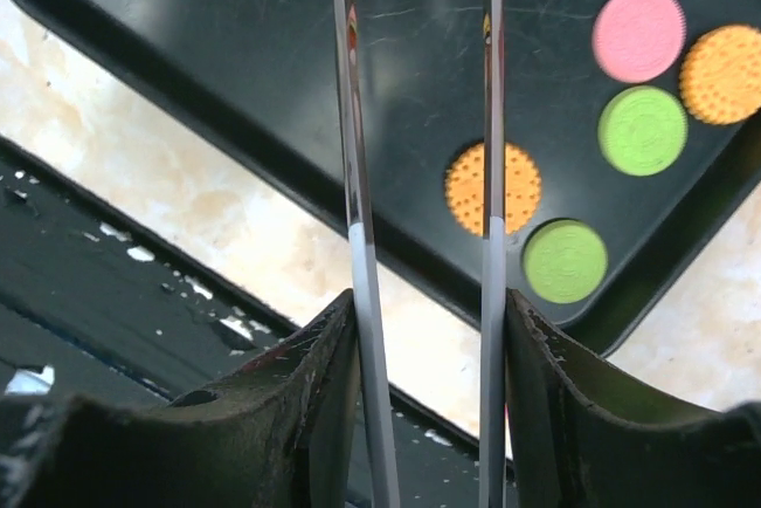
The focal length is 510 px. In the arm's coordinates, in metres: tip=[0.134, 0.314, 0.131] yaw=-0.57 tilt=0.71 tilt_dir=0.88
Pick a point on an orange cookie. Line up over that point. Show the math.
Orange cookie: pixel (731, 60)
Where the gripper would land: (416, 231)
Offset right in the image ≈ 0.157 m
Offset up in the image ≈ 0.088 m
Image right, in the arm's axes = (cos(yaw), sin(yaw)) = (cos(-0.57), sin(-0.57)) = (0.842, -0.540)
Image up, in the arm's axes = (-sin(yaw), cos(yaw)) = (0.540, 0.842)
Move = offset right × image right + offset up × image up = 0.157 × (0.842, -0.540) + 0.088 × (0.540, 0.842) = (0.180, -0.011) m
Target = tip + move = (0.134, 0.314) + (0.180, -0.011) = (0.314, 0.303) m
Distance to move = √(0.180² + (-0.011)²) = 0.180 m
Lined up already (within 0.02 m)? 0.180 ≥ 0.02, so no
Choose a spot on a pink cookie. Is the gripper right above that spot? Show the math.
Pink cookie: pixel (638, 33)
Where the gripper would land: (416, 231)
Offset right in the image ≈ 0.110 m
Offset up in the image ≈ 0.099 m
Image right, in the arm's axes = (cos(yaw), sin(yaw)) = (cos(-0.57), sin(-0.57)) = (0.842, -0.540)
Image up, in the arm's axes = (-sin(yaw), cos(yaw)) = (0.540, 0.842)
Move = offset right × image right + offset up × image up = 0.110 × (0.842, -0.540) + 0.099 × (0.540, 0.842) = (0.146, 0.024) m
Target = tip + move = (0.134, 0.314) + (0.146, 0.024) = (0.280, 0.338) m
Distance to move = √(0.146² + 0.024²) = 0.148 m
Lined up (within 0.02 m)? 0.148 ≥ 0.02, so no
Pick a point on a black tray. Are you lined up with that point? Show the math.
Black tray: pixel (205, 21)
Where the gripper would land: (416, 231)
Offset right in the image ≈ -0.098 m
Offset up in the image ≈ 0.100 m
Image right, in the arm's axes = (cos(yaw), sin(yaw)) = (cos(-0.57), sin(-0.57)) = (0.842, -0.540)
Image up, in the arm's axes = (-sin(yaw), cos(yaw)) = (0.540, 0.842)
Move = offset right × image right + offset up × image up = -0.098 × (0.842, -0.540) + 0.100 × (0.540, 0.842) = (-0.029, 0.137) m
Target = tip + move = (0.134, 0.314) + (-0.029, 0.137) = (0.105, 0.451) m
Distance to move = √((-0.029)² + 0.137²) = 0.140 m
Lined up (within 0.02 m)? 0.140 ≥ 0.02, so no
